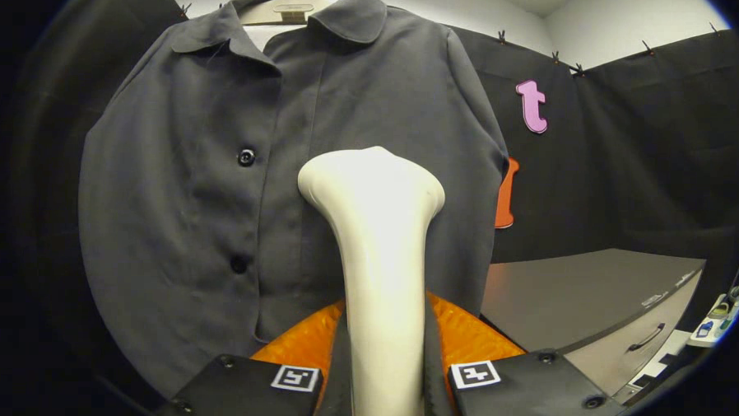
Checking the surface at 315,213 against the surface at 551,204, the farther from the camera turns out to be the surface at 551,204.
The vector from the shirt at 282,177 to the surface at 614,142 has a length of 151.8 centimetres.
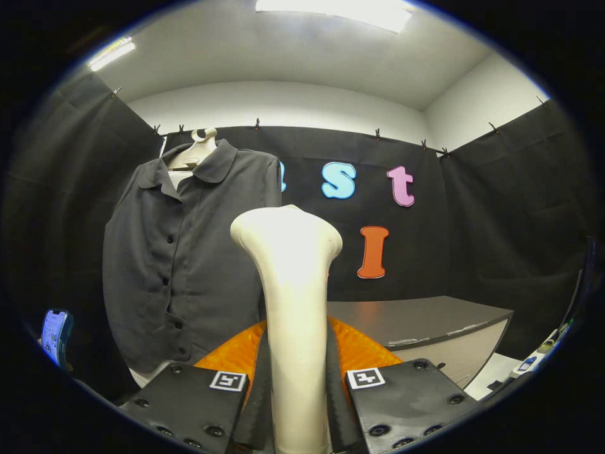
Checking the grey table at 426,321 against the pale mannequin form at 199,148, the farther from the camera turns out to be the pale mannequin form.
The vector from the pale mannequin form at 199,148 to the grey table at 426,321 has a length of 73.8 centimetres.
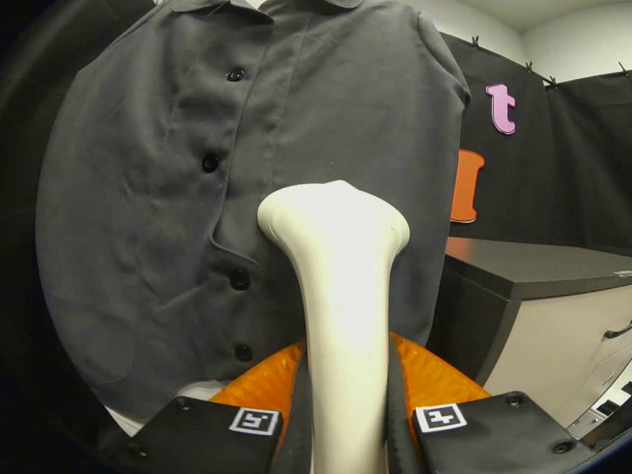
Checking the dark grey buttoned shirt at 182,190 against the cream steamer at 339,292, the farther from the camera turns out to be the dark grey buttoned shirt.
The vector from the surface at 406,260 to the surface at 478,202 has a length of 97.8 centimetres.
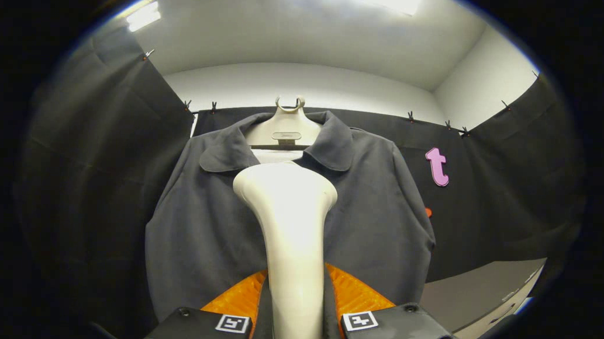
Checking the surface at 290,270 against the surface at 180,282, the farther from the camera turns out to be the surface at 180,282.
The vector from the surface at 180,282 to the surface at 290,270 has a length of 21.1 centimetres.
